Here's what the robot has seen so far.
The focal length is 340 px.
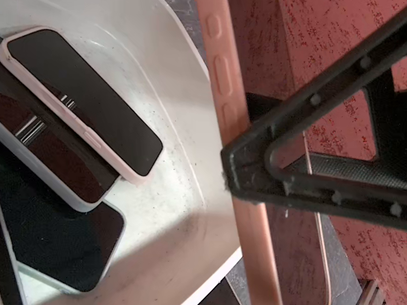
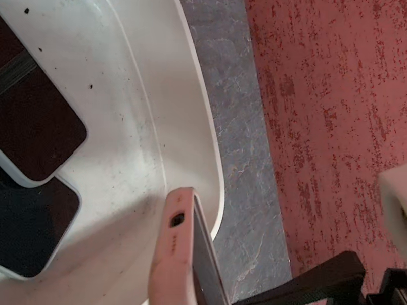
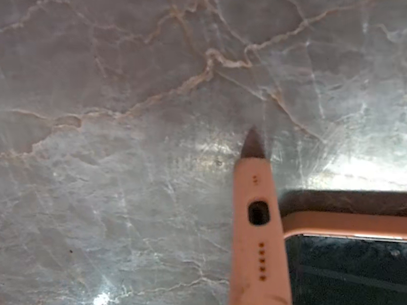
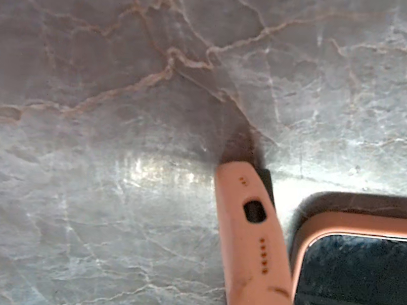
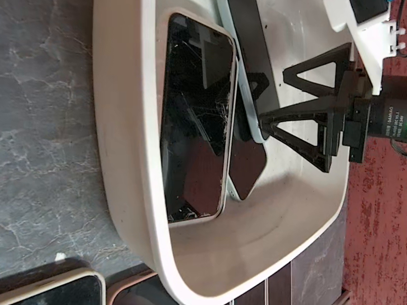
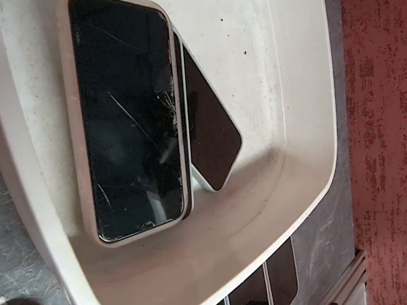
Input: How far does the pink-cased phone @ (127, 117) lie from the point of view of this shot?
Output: ~24.5 centimeters
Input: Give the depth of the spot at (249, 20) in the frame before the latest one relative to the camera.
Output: ~35.9 centimeters
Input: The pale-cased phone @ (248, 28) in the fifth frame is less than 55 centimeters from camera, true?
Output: yep
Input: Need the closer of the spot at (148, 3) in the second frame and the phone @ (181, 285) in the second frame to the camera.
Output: the phone @ (181, 285) in the second frame
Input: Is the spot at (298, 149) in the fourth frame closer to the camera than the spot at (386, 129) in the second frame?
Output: yep
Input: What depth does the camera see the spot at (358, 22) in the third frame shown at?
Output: ~9.1 centimeters
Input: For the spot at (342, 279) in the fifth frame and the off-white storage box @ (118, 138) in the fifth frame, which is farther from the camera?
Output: the spot at (342, 279) in the fifth frame
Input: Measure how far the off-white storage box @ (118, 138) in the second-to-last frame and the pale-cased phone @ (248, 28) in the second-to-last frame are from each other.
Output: ~21.4 centimeters
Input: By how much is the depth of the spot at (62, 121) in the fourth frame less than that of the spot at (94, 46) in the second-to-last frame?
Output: 10.1 centimeters
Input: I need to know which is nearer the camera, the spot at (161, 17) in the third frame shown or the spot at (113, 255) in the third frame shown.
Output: the spot at (161, 17) in the third frame shown
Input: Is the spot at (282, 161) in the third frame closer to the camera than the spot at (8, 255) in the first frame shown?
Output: yep
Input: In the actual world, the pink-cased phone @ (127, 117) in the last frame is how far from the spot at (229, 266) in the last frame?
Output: ~12.6 centimeters
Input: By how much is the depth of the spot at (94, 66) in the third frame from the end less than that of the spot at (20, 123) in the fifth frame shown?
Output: 9.8 centimeters
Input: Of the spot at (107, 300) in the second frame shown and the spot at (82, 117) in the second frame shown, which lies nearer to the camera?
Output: the spot at (107, 300) in the second frame shown
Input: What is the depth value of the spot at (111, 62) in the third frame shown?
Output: ~11.8 centimeters
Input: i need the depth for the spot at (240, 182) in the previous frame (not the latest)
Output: ~36.7 centimeters
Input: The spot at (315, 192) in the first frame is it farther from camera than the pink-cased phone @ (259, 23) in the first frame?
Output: nope
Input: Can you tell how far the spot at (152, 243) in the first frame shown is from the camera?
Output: ~33.7 centimeters
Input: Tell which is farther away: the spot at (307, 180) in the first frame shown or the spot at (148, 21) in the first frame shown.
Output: the spot at (148, 21) in the first frame shown
